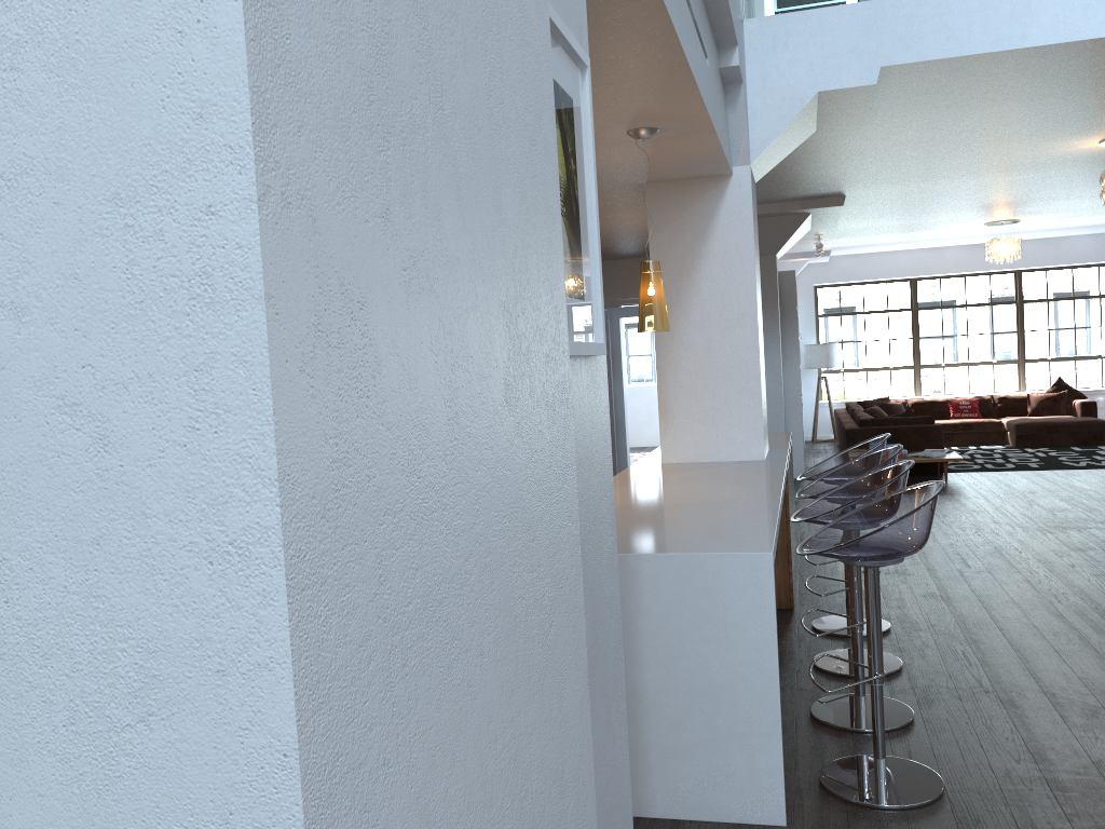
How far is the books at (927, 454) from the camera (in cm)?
1029.3
